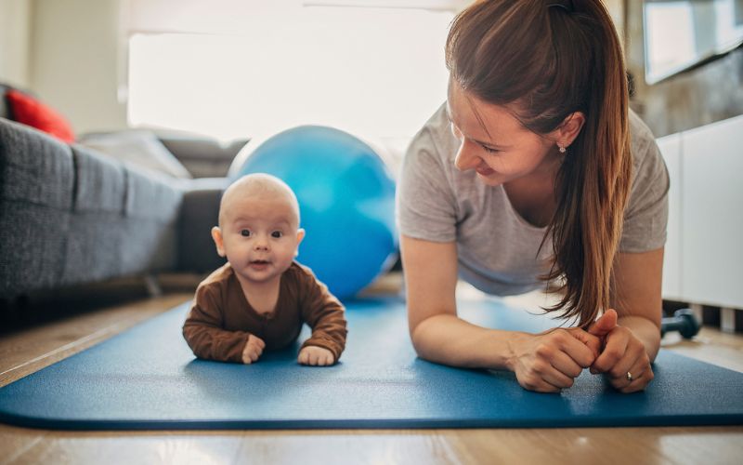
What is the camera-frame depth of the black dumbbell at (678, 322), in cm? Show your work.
Opposite edges: (661, 325), (701, 325)
Physical size across the line of sight ≈ 10.5 cm
Size in pixels = 701 - 661 = 40 px
Focal length ≈ 550 px
Depth = focal length * physical size / size in pixels = 550 * 10.5 / 40 = 144.4 cm
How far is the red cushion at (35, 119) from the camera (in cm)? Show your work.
Opposite edges: (6, 101), (72, 129)
Physical size across the line of sight ≈ 27.3 cm
Size in pixels = sqrt((72 - 6)^2 + (129 - 101)^2) = 72 px
Depth = focal length * physical size / size in pixels = 550 * 27.3 / 72 = 208.5 cm
